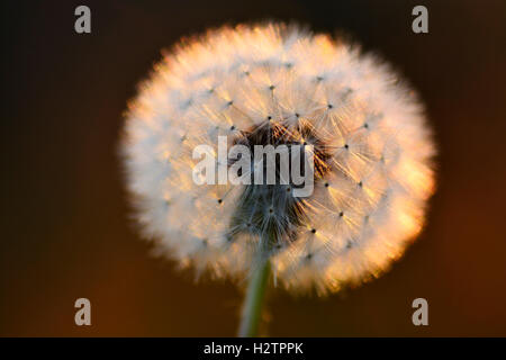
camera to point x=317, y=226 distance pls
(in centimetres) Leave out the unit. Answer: 10
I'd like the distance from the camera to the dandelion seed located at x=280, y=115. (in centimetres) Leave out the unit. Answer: 10
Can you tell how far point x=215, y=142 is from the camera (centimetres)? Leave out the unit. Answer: 10
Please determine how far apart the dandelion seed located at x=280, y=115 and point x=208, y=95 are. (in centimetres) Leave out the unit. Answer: 1
